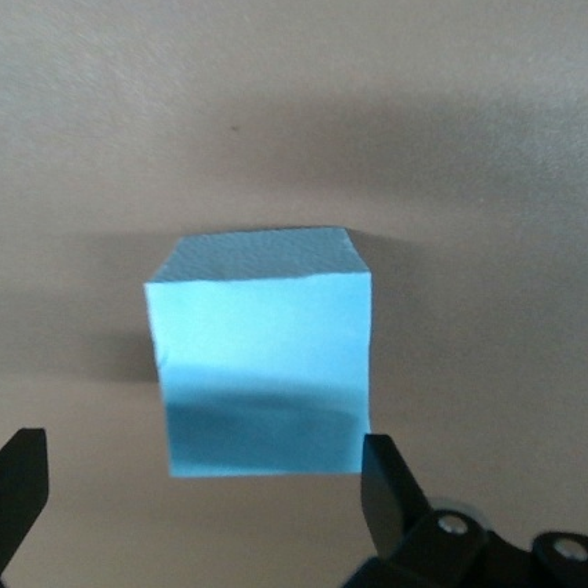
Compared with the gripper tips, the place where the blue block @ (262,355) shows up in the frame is higher.
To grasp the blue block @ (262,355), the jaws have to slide right.
